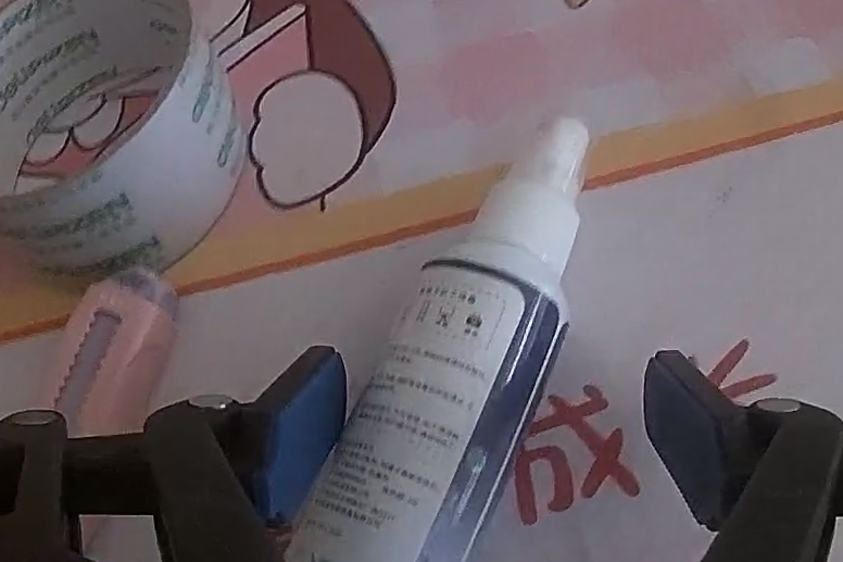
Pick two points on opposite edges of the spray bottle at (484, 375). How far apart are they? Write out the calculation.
Actual span ≈ 3.1 cm
Edge pixels: (393, 330), (538, 402)
Span in the image = √((538 - 393)² + (402 - 330)²) = 162 px
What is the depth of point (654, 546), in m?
0.154
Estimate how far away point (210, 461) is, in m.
0.081
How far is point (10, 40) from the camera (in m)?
0.205
